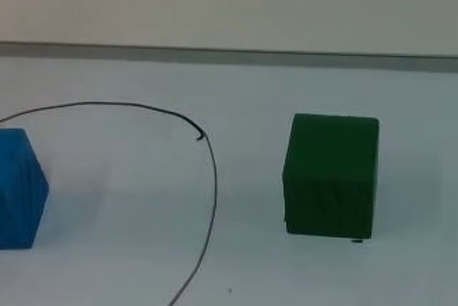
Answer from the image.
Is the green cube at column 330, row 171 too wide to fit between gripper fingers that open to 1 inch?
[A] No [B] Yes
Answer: [B]
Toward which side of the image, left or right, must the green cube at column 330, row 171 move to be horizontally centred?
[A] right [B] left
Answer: [B]
